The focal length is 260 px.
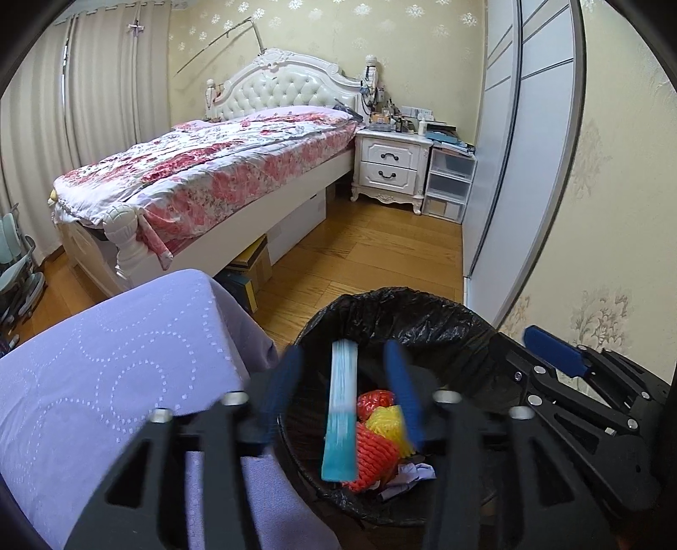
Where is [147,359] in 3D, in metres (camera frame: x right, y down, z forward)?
(-0.150, 0.058, 0.155)

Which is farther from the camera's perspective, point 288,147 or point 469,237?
point 469,237

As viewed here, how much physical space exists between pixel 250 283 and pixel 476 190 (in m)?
1.386

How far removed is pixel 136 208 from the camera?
0.458 meters

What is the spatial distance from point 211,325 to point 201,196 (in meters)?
0.659

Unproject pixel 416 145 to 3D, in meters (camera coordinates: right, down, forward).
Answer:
(0.511, -0.932, 1.507)

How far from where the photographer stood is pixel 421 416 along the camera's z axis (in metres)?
0.071

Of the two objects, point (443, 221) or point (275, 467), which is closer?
point (275, 467)

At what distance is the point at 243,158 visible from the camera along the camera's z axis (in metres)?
0.805

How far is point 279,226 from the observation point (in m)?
1.210

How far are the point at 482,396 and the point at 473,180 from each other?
1.673m

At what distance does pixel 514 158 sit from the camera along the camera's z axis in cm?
75.5

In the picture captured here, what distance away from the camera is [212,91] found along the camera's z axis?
2.034 m

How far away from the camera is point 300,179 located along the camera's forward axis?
1.201 m

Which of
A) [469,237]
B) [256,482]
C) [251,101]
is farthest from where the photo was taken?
[251,101]

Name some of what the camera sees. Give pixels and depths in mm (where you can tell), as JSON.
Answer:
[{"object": "purple cloth", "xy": [106, 372]}, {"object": "teal packet", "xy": [341, 415]}, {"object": "white nightstand", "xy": [392, 169], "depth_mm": 1672}, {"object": "sliding wardrobe door", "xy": [508, 169], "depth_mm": 827}, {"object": "black bag", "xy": [423, 313], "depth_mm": 327}, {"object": "floral cover", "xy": [212, 169], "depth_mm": 687}]

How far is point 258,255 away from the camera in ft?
3.449

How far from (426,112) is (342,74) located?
2.556 feet
